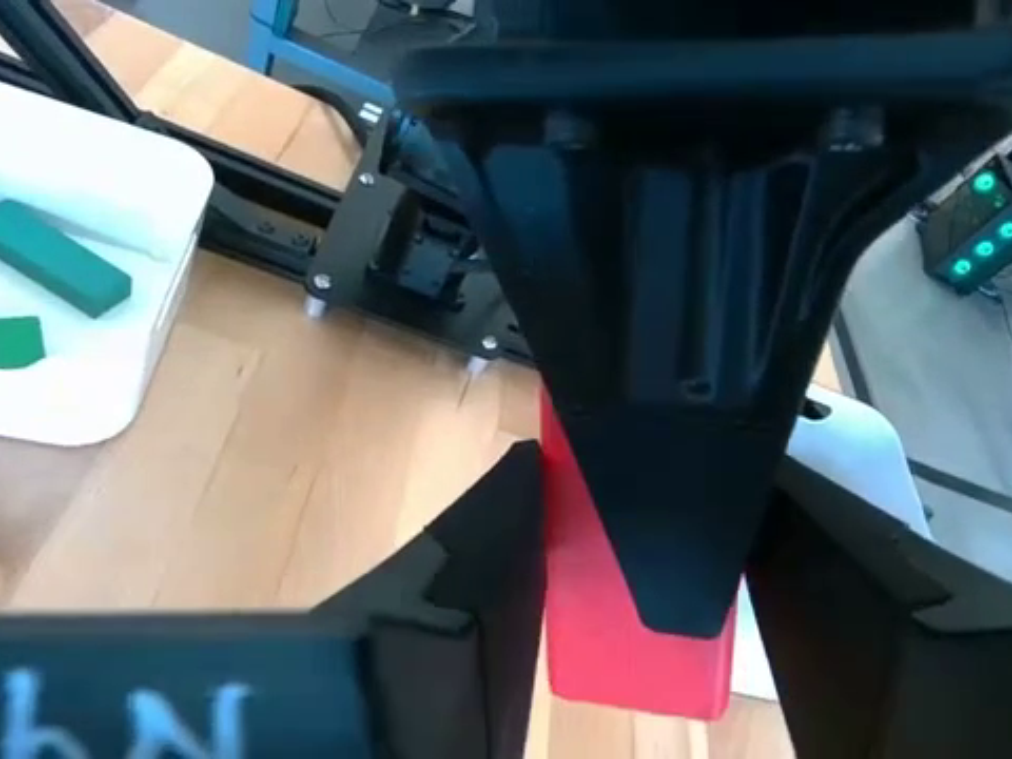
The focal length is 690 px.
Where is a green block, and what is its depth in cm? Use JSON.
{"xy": [9, 230], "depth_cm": 34.2}
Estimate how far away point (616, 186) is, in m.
0.062
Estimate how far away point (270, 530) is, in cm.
33.0
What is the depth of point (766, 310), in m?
0.066
